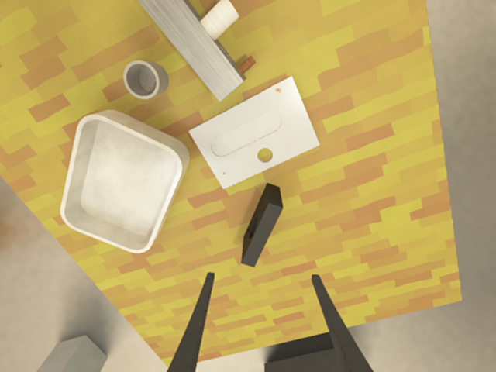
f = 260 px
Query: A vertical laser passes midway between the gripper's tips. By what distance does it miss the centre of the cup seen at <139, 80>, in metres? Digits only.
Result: 0.21
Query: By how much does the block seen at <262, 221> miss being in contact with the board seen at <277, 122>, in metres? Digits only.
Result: 0.03
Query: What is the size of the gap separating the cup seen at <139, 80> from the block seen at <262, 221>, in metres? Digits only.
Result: 0.24
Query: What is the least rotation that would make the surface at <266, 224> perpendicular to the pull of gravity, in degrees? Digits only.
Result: 0
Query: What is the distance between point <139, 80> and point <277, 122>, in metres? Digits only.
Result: 0.23
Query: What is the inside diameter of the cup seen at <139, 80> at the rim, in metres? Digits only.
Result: 0.04
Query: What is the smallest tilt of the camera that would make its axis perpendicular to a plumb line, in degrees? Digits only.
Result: 65
